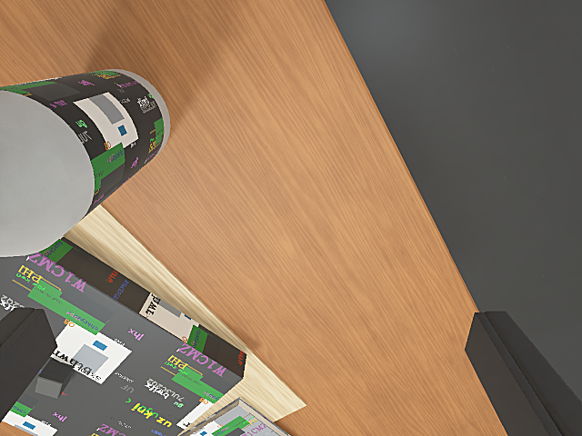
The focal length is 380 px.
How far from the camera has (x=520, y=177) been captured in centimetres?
102.9

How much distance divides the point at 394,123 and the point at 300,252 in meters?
0.74

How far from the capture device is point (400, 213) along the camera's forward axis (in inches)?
12.11

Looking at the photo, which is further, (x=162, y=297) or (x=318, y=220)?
(x=162, y=297)

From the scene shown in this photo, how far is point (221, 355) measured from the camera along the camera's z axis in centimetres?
34.4

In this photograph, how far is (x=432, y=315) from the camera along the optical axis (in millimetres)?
351

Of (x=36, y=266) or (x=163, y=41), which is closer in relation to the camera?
(x=163, y=41)

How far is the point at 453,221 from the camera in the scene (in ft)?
3.56

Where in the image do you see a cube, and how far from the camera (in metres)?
(54, 379), 0.319 metres

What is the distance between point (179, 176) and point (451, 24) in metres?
0.84

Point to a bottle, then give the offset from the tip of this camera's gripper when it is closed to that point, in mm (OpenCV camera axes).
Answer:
(71, 150), offset (-83, -55, 65)

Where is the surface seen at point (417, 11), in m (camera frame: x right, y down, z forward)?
(0.287, -0.468, 0.862)

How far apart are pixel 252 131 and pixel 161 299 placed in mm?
175

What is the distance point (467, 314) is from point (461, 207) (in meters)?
0.79

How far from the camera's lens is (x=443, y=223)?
42.91 inches

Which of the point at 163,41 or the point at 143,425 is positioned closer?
the point at 163,41

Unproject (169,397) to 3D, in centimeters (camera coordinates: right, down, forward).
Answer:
(-11.2, 16.6, 35.2)

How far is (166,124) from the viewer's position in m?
0.27

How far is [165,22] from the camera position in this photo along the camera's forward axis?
25.0 centimetres

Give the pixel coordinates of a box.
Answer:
(114, 351)
